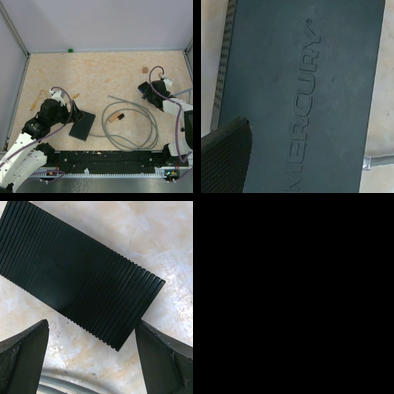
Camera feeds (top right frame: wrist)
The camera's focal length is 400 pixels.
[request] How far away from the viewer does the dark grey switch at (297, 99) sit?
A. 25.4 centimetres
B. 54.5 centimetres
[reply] A.
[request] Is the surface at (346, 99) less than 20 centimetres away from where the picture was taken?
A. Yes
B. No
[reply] B.
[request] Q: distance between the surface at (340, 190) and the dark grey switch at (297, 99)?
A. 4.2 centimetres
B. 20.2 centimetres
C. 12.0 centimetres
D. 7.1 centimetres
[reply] D.
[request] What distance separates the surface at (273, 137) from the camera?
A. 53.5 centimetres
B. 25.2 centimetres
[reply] B.
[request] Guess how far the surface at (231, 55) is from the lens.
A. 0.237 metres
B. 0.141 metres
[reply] A.
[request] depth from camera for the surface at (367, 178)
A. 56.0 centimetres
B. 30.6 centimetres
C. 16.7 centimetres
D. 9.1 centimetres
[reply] B.
